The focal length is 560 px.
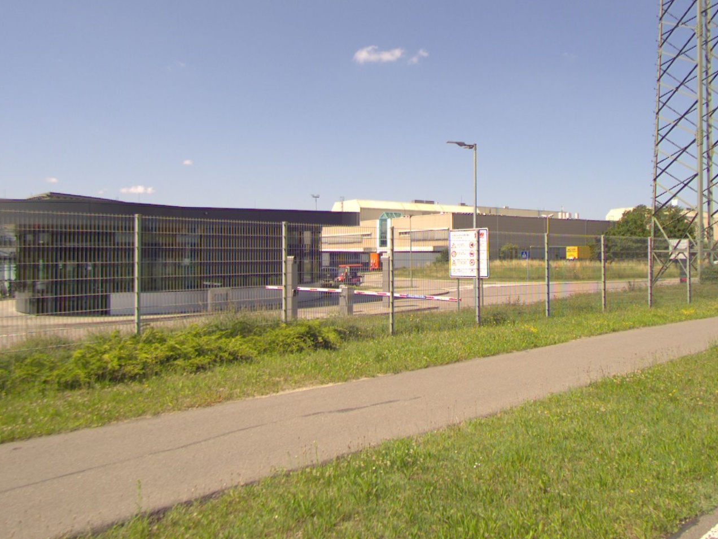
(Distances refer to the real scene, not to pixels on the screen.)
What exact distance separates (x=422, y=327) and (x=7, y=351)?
23.5 feet

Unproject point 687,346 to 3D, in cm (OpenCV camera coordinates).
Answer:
(515, 115, 876)

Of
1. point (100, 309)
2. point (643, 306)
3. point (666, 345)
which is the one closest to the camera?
point (666, 345)

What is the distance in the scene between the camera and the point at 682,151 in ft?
94.5

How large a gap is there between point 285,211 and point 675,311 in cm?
1812

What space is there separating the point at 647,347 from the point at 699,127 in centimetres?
2369

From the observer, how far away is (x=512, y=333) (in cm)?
1013

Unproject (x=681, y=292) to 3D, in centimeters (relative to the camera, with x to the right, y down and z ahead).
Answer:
(1117, 77, 1934)

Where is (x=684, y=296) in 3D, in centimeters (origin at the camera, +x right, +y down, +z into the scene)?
(1089, 86, 1860)

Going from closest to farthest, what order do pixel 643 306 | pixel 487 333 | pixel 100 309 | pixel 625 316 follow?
pixel 487 333, pixel 625 316, pixel 643 306, pixel 100 309

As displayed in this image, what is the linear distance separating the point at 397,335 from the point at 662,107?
27.5 m

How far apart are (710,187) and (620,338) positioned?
26.8 m

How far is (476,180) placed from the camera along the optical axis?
1895 cm

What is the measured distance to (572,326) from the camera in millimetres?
11624

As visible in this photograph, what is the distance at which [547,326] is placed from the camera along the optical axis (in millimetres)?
11706

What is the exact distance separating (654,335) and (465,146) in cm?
1110

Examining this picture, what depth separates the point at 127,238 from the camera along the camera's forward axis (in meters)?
7.55

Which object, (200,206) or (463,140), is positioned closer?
(463,140)

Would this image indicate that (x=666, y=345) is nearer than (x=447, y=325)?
Yes

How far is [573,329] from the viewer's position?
36.6 feet

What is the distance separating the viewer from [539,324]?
12.2m

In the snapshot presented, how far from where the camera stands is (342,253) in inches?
399

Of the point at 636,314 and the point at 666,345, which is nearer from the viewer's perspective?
the point at 666,345
